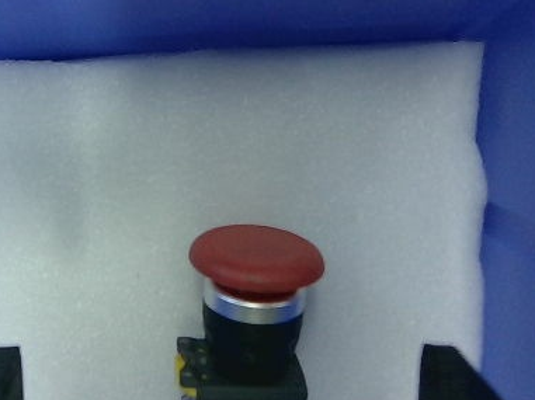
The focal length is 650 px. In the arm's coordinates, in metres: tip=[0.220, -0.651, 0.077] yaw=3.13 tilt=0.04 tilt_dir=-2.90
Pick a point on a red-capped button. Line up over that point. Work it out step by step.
Red-capped button: pixel (256, 327)
Going straight down, the gripper lands at: (218, 324)
Offset right in the image: about 0.010 m
Offset up in the image: about 0.000 m
Image right, in the arm's axes = (cos(yaw), sin(yaw)) = (cos(3.13), sin(3.13)) = (-1.000, 0.012)
Image up, in the arm's axes = (-sin(yaw), cos(yaw)) = (-0.012, -1.000)
Move = offset right * image right + offset up * image up = 0.010 * (-1.000, 0.012) + 0.000 * (-0.012, -1.000) = (-0.010, 0.000) m
New position = tip + move = (0.220, -0.651) + (-0.010, 0.000) = (0.210, -0.651) m
Length of the move = sqrt((-0.010)^2 + 0.000^2) = 0.010 m
Lined up to begin with (within 0.02 m)? 0.010 < 0.02, so yes
